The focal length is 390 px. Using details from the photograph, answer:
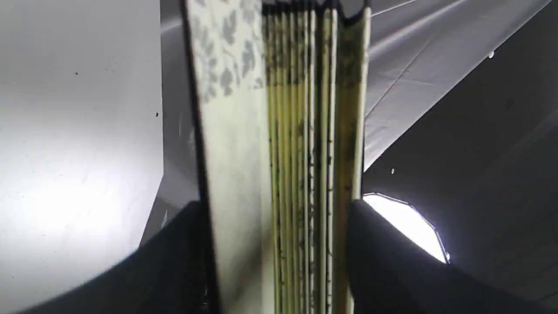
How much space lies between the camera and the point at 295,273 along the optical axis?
0.126 m

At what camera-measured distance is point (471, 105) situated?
3.749 m

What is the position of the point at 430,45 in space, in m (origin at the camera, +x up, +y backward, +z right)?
(0.326, -1.447, 0.572)

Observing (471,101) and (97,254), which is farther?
(471,101)

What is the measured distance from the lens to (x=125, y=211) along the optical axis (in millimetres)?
463

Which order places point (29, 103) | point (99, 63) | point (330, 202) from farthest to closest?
point (99, 63) → point (29, 103) → point (330, 202)

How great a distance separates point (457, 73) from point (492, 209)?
2550 millimetres

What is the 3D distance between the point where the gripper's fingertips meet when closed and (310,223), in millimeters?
10

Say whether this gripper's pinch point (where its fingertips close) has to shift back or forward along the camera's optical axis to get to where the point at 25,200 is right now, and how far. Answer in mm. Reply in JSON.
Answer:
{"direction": "forward", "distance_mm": 95}

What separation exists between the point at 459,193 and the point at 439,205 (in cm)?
21.1

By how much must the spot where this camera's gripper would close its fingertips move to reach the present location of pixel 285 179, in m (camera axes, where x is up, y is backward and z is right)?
(0.016, 0.002, 0.002)

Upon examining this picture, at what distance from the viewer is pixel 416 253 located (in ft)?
0.276

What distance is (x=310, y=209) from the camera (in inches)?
4.82

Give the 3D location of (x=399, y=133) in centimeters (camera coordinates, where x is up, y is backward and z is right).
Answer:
(0.3, -198.4, 63.0)

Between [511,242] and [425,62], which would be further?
[511,242]

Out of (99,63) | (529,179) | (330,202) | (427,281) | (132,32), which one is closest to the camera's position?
(427,281)

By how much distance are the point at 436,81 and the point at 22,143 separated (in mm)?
1641

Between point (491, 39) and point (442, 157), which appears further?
point (442, 157)

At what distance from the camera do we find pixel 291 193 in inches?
4.75

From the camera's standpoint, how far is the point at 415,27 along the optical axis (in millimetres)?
1369

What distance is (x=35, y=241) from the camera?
9.50 inches

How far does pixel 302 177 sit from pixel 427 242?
3227 mm

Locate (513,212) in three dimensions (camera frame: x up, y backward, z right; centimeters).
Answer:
(-69.6, -351.3, 211.9)

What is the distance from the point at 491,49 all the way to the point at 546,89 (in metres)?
2.294

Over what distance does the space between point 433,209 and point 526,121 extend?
112.9cm

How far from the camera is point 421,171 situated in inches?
153.96

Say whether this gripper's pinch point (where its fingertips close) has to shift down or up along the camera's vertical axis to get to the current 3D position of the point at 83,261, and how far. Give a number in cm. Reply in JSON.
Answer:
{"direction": "down", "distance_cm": 8.3}
